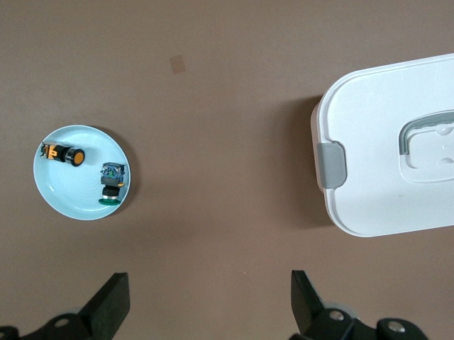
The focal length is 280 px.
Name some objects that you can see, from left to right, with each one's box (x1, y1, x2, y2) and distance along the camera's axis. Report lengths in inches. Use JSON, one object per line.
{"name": "light blue plate", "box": [33, 125, 131, 220], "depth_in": 21.4}
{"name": "white plastic storage box", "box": [311, 54, 454, 237], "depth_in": 14.5}

